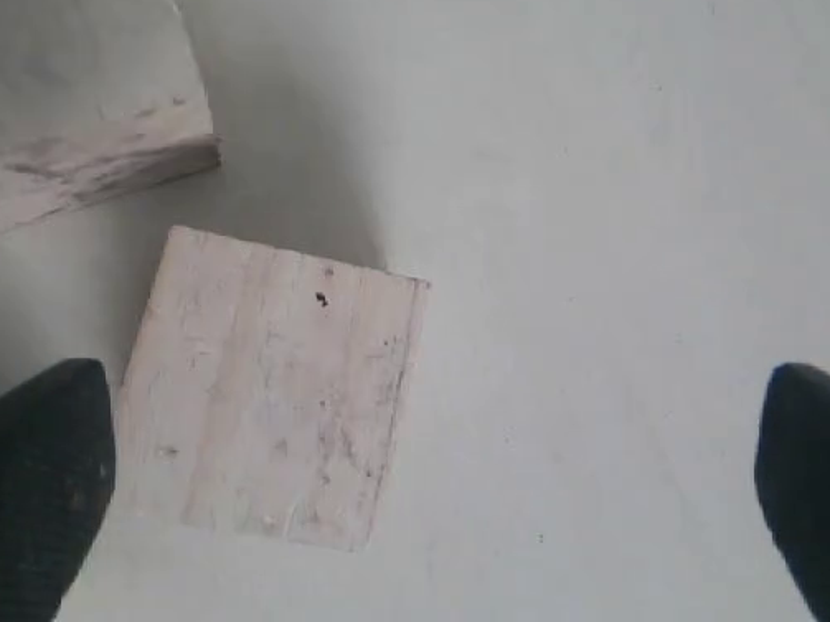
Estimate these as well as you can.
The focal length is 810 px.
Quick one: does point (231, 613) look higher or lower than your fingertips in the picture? lower
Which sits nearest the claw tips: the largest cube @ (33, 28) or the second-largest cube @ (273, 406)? the second-largest cube
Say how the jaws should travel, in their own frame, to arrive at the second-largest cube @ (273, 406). 1.2 inches left, then 1.0 inches down, then 1.5 inches forward
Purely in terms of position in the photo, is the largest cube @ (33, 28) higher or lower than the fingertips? higher
